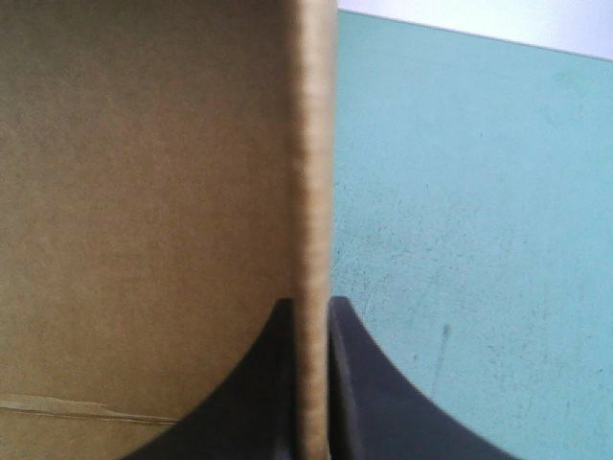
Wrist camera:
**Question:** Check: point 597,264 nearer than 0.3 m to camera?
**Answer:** No.

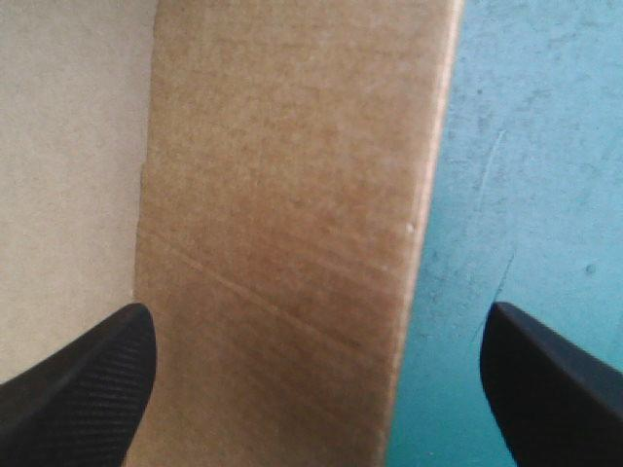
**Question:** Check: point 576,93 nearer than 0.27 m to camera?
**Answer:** Yes.

